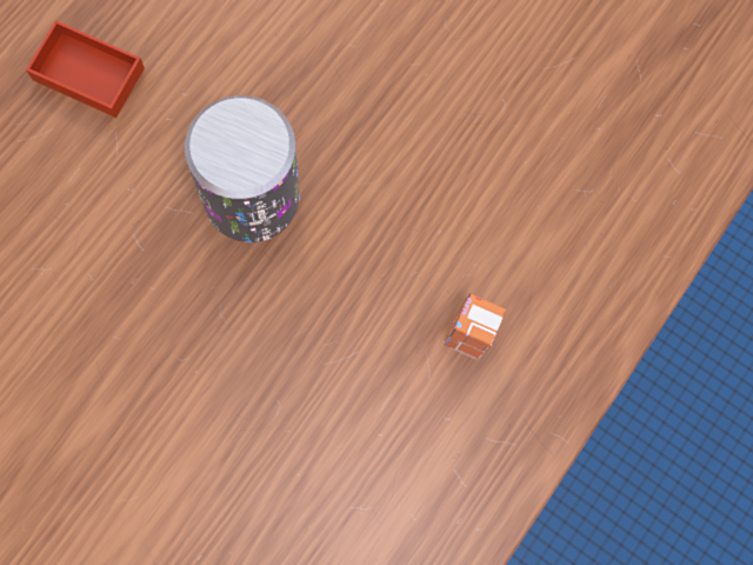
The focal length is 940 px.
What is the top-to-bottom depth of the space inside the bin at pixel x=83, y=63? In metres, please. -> 0.016
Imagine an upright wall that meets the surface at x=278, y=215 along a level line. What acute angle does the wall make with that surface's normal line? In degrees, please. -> 90
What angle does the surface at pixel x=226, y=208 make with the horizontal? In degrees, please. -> 90
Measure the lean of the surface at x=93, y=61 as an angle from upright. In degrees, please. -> 90
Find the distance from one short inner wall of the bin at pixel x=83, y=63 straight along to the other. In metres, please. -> 0.072
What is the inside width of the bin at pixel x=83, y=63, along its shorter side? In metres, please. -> 0.043
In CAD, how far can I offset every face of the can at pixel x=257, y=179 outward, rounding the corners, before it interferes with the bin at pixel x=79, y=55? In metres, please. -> 0.091
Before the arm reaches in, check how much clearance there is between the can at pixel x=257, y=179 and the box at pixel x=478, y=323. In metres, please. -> 0.144
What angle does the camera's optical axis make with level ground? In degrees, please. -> 76
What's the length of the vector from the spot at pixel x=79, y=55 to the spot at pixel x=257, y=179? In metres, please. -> 0.236
